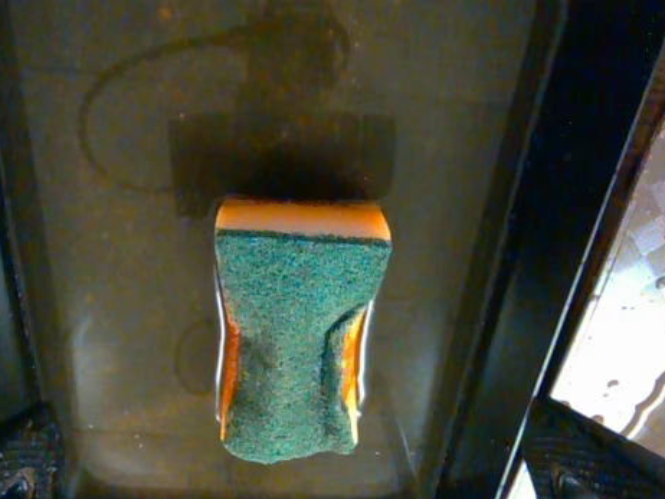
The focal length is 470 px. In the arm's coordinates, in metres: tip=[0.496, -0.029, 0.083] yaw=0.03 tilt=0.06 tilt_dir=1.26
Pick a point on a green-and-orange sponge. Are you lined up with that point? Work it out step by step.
Green-and-orange sponge: pixel (294, 345)
Spot straight below the gripper: (290, 300)
Offset right in the picture ≈ 0.000 m
Offset up in the picture ≈ -0.017 m
Picture right, in the arm's axes = (cos(yaw), sin(yaw)) = (cos(0.03), sin(0.03)) = (1.000, 0.030)
Picture up, in the arm's axes = (-sin(yaw), cos(yaw)) = (-0.030, 1.000)
Move = offset right × picture right + offset up × picture up = 0.000 × (1.000, 0.030) + (-0.017) × (-0.030, 1.000) = (0.001, -0.017) m
New position = tip + move = (0.496, -0.029) + (0.001, -0.017) = (0.497, -0.046) m
Length of the move = √(0.001² + (-0.017)²) = 0.017 m
Lined up (within 0.02 m)? 0.017 < 0.02, so yes
